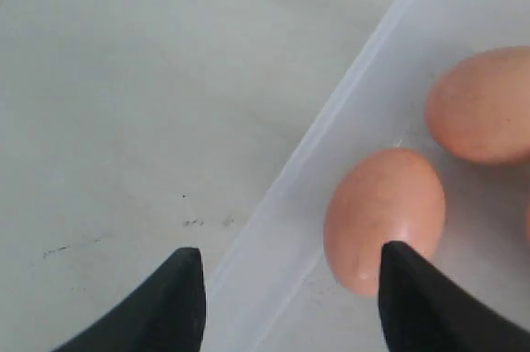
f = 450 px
(1) The brown egg is on the left or the right of the end effector?
Solution: right
